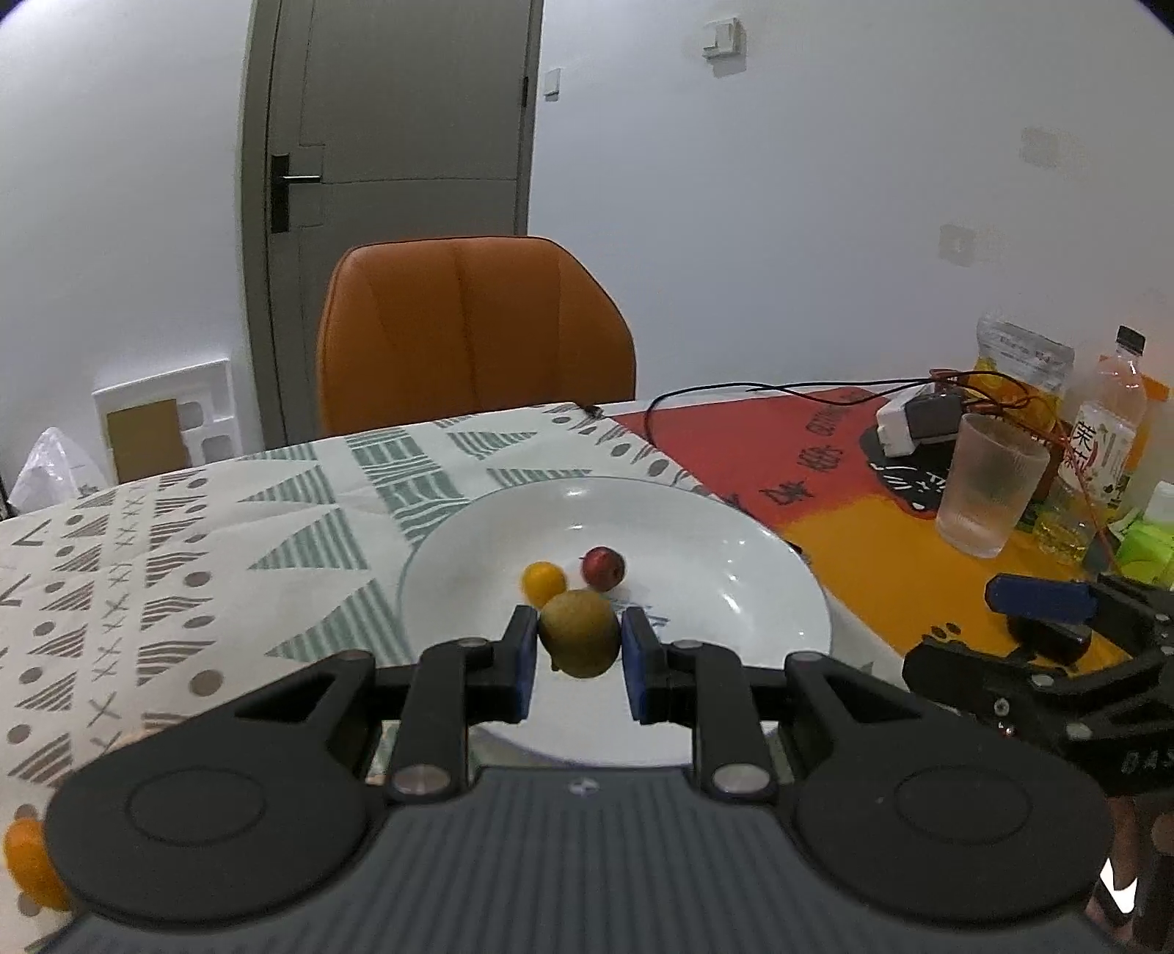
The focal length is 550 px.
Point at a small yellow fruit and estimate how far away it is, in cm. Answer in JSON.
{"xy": [544, 581], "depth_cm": 26.9}
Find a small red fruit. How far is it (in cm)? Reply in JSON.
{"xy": [601, 568], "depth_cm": 28.7}
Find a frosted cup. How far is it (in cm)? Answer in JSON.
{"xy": [996, 468], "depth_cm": 32.4}
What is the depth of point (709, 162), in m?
0.921
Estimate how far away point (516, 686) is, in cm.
9.6
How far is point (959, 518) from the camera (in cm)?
36.5
